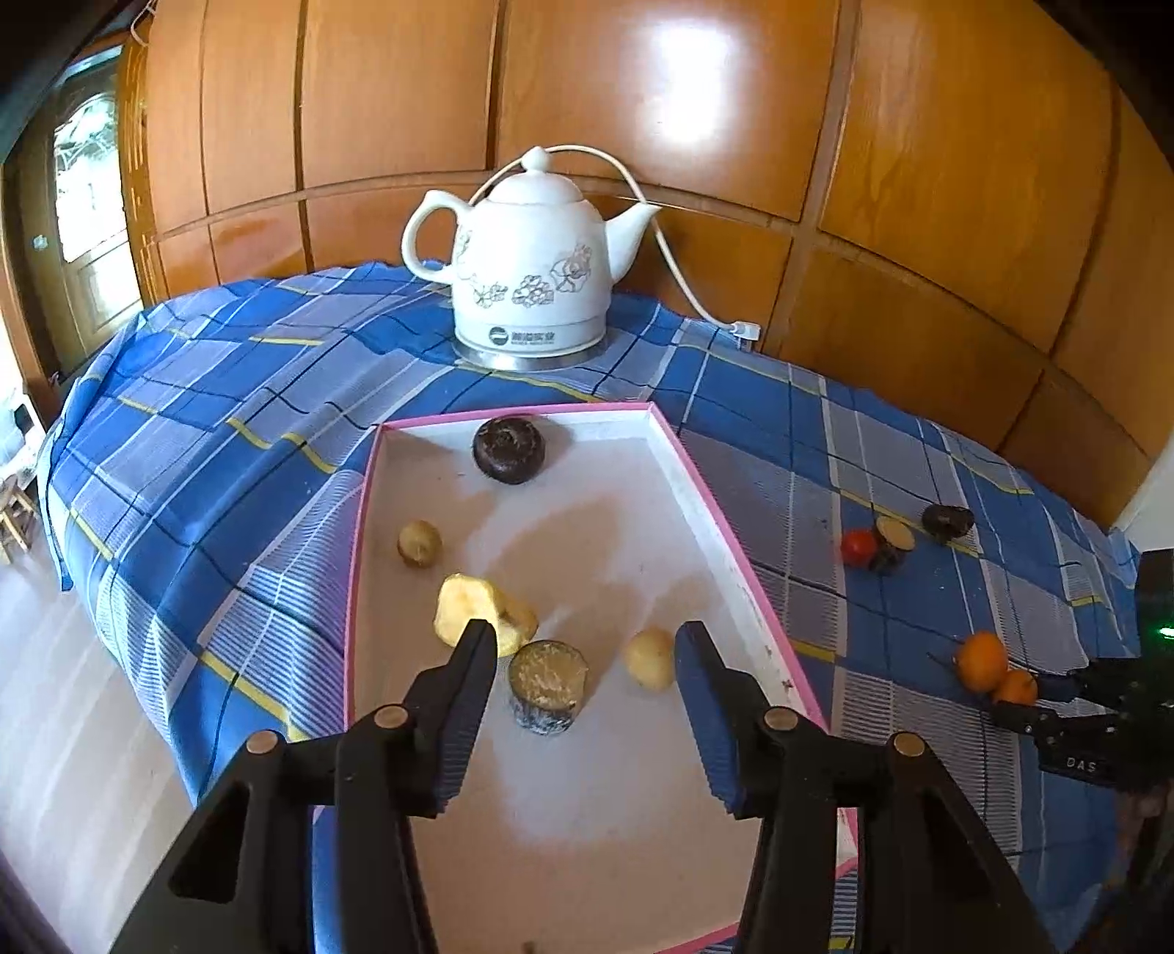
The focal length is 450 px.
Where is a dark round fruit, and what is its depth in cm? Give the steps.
Position in the image: (507, 445)
Edge pixels: (472, 450), (544, 450)
Apparent size = 544 - 472 = 72 px
Real size ~ 4.4 cm
Depth = focal length * real size / apparent size = 450 * 4.4 / 72 = 27.5 cm
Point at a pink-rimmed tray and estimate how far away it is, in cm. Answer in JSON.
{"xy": [593, 839], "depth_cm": 14.6}
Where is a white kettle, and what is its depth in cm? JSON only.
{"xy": [536, 266], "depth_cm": 32.1}
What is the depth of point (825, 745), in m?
0.066
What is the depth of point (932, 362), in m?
0.411
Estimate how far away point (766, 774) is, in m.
0.063
